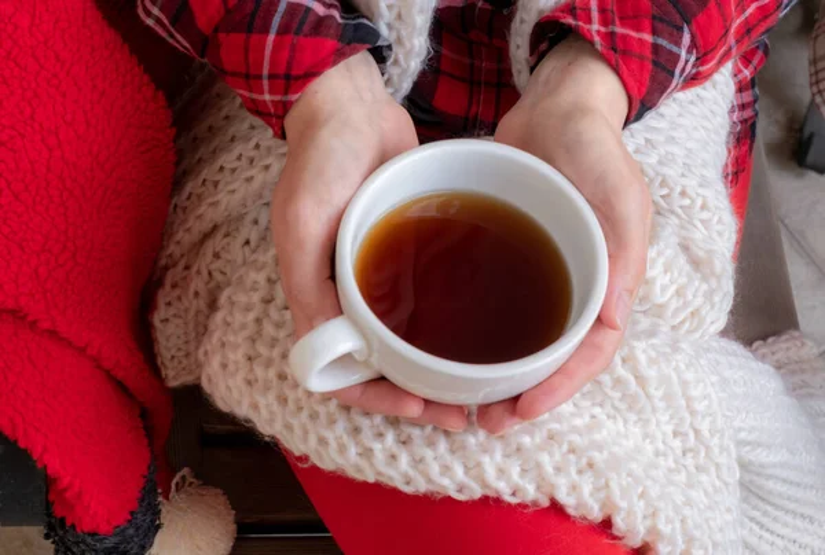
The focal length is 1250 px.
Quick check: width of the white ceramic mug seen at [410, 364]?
10.9cm

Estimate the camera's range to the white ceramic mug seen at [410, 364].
48.8cm

